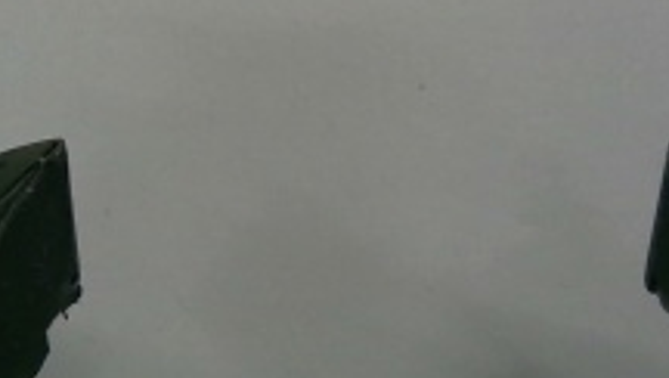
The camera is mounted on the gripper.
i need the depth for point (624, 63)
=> approximately 16 centimeters
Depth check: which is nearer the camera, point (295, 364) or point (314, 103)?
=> point (295, 364)
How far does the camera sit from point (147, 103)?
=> approximately 15 centimeters
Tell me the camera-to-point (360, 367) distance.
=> approximately 13 centimeters
